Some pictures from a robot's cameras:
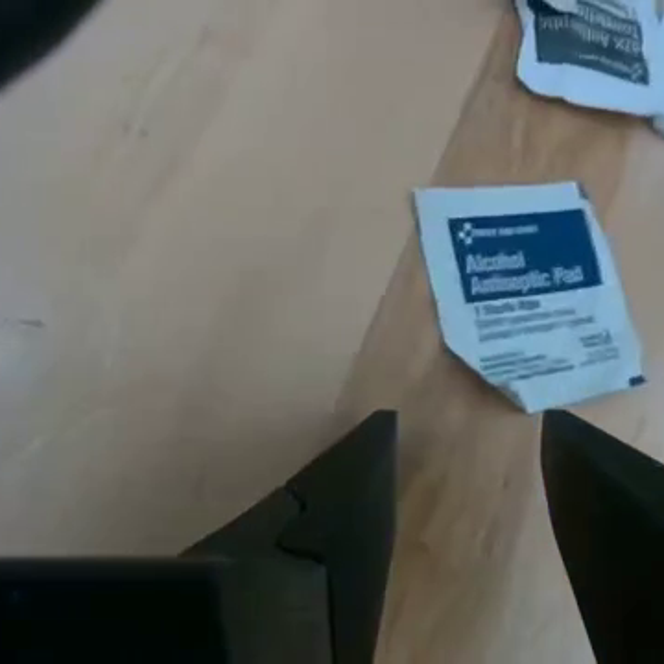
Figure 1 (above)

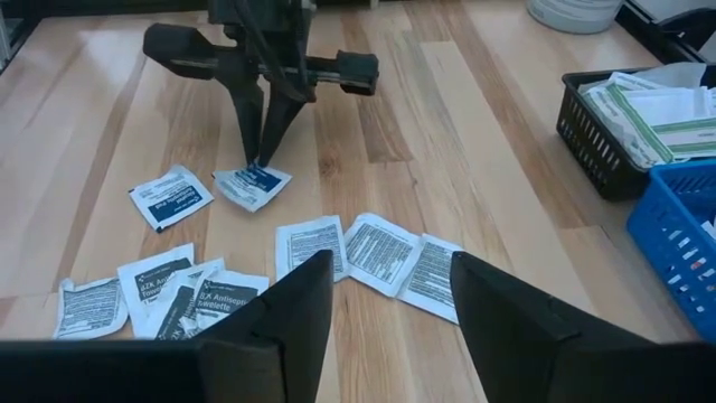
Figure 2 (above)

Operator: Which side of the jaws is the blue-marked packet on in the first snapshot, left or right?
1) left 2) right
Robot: 2) right
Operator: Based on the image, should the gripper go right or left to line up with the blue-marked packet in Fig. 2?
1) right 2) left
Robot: 2) left
